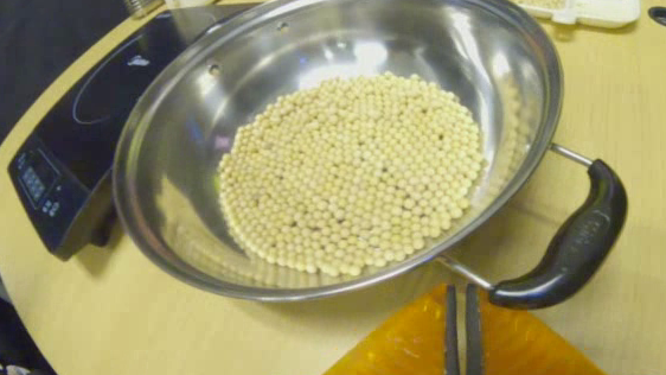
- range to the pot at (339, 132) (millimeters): 266
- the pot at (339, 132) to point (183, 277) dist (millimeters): 157
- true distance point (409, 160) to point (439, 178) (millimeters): 25
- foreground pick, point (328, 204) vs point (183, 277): point (183, 277)
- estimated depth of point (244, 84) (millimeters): 305
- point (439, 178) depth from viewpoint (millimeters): 219
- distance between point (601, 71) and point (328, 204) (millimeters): 246
